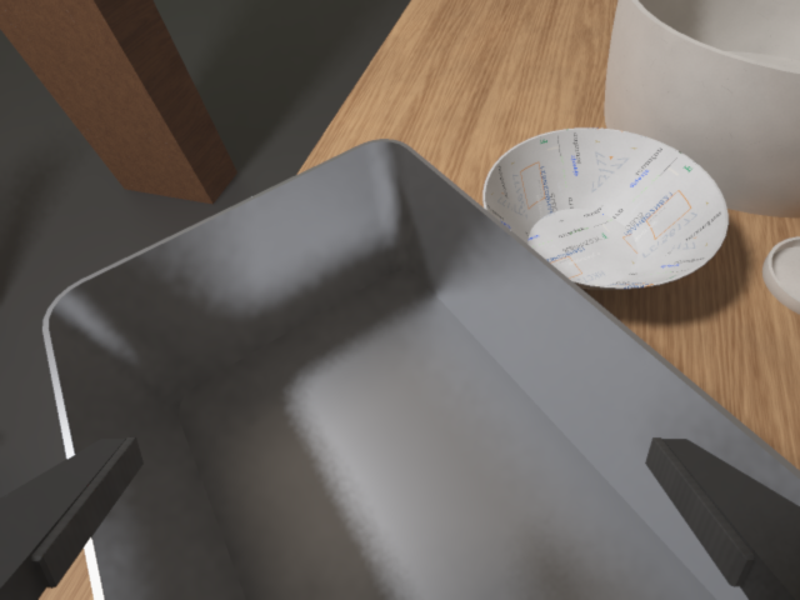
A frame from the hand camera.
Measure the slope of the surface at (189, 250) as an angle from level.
90 degrees.
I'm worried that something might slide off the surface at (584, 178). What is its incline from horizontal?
53 degrees.
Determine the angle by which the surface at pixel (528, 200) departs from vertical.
37 degrees.
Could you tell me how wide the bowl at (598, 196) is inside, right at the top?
12.3 centimeters.
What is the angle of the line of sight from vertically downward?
36 degrees.
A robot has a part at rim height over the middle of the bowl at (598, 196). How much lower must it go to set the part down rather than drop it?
4.0 centimeters.
